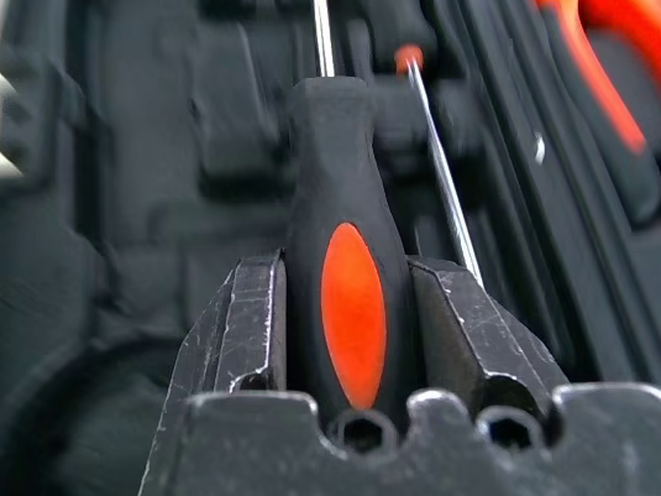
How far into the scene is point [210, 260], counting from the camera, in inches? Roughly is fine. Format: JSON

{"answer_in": 5}

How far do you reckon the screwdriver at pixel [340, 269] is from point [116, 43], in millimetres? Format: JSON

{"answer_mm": 133}

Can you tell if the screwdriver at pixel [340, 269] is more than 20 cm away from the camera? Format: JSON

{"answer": false}

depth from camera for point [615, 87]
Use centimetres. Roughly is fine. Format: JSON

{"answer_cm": 15}

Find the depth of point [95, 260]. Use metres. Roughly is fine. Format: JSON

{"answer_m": 0.12}

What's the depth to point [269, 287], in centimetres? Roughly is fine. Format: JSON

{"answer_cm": 8}

